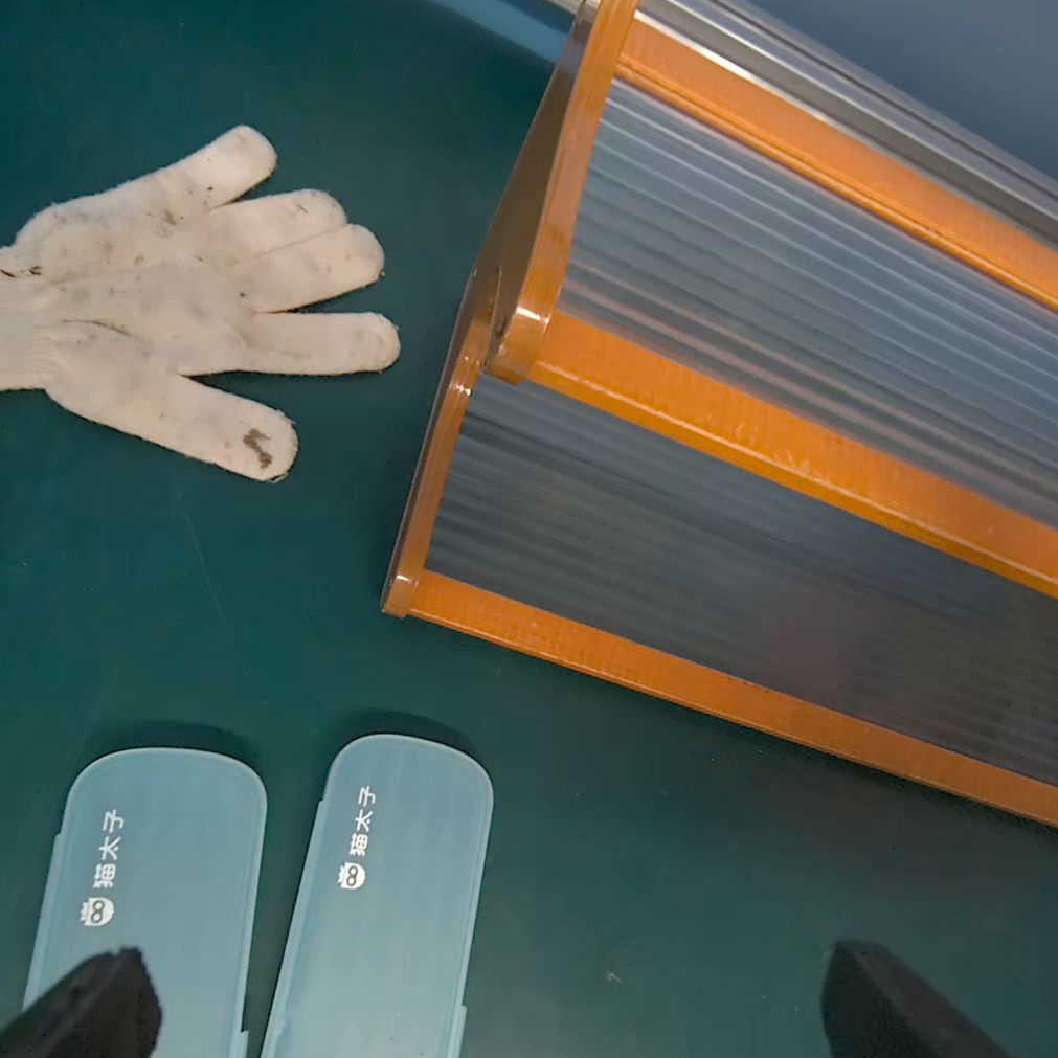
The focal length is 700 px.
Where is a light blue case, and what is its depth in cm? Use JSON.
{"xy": [163, 815], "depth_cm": 27.3}
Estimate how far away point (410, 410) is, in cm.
35.9
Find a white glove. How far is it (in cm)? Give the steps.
Pixel: (150, 284)
Opposite edges: (102, 193), (206, 460)
Apparent span = sqrt((206 - 102)**2 + (460 - 193)**2) = 287 px
Physical span ~ 13.1 cm
Depth = focal length * physical span / apparent span = 700 * 13.1 / 287 = 32.0 cm
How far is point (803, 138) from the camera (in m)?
0.26
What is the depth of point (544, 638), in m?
0.33
